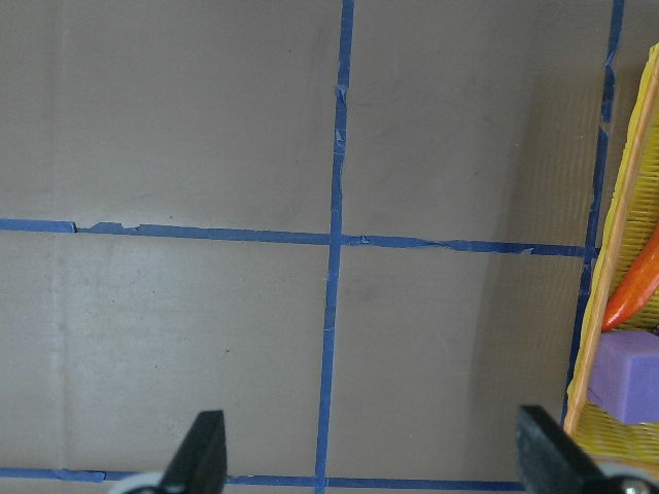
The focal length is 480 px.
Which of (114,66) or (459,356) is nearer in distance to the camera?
(114,66)

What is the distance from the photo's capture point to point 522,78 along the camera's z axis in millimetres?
418

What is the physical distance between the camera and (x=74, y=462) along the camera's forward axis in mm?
450

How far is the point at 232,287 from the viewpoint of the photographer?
1.422 feet

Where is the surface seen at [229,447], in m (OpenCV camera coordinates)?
(-0.102, 0.195, 0.454)

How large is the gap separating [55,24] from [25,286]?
22.9 cm

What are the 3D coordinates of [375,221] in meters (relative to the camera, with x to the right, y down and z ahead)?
(0.036, -0.020, 0.431)

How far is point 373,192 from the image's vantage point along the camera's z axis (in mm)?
427

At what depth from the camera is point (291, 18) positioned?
403mm

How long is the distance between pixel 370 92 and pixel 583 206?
0.726 feet

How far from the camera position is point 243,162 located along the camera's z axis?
41.8 centimetres

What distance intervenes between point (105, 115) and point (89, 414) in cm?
27.4

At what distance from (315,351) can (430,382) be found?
4.50 inches

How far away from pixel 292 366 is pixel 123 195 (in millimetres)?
218

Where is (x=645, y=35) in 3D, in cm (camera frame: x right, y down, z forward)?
(27.3, -18.4, 41.7)

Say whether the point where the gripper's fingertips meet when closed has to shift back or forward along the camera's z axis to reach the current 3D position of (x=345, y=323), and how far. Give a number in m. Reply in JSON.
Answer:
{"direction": "forward", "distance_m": 0.283}

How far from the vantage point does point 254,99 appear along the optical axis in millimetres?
411

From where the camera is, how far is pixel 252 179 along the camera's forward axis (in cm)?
42.1

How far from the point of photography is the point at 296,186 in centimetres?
42.3

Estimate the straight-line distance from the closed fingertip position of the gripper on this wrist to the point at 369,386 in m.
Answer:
0.302

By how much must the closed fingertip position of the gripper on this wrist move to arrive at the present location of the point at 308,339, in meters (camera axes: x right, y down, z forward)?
(-0.036, 0.029, 0.284)

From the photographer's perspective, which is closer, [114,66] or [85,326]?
[114,66]

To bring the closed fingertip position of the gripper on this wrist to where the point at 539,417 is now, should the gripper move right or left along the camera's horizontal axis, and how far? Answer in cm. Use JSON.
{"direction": "right", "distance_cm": 4.7}

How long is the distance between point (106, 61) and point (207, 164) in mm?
119

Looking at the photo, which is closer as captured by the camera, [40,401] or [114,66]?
[114,66]
